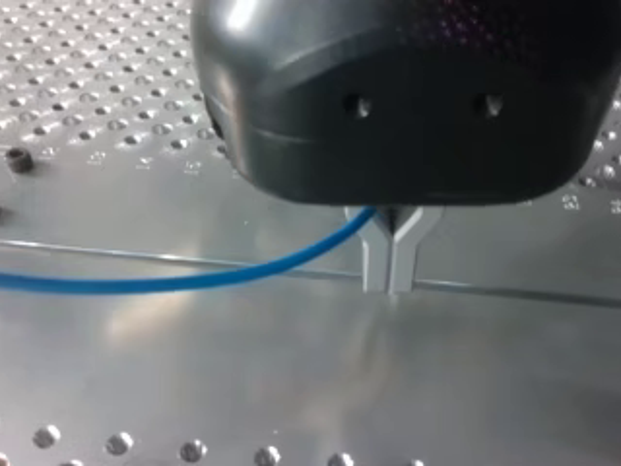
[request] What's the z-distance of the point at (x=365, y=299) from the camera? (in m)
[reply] ~0.202 meters
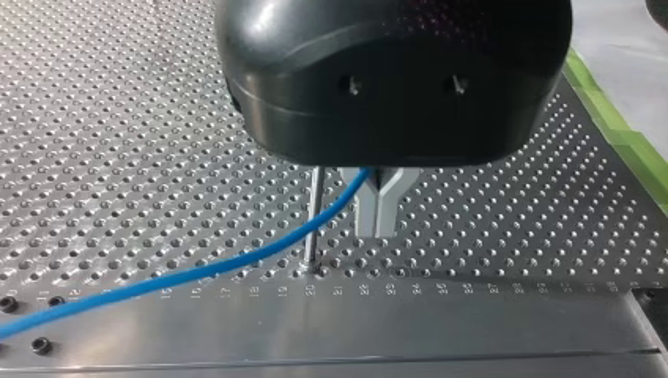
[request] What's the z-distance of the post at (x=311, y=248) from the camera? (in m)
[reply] ~0.348 meters
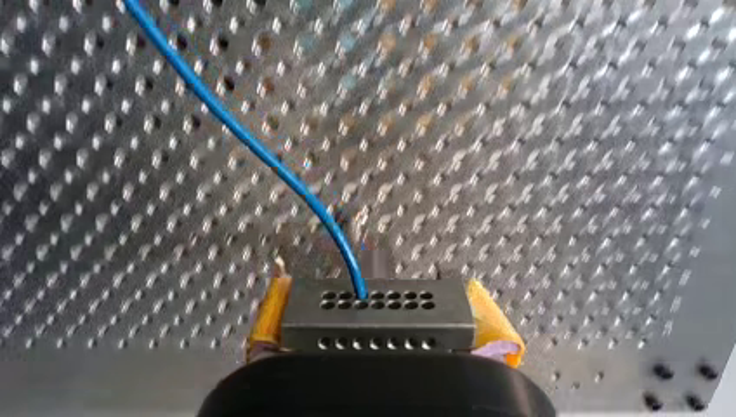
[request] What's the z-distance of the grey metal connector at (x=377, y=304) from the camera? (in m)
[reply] ~0.116 meters
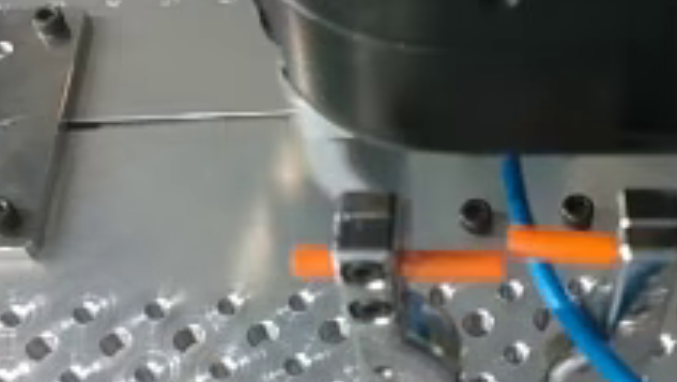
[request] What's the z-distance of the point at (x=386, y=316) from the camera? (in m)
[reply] ~0.098 meters
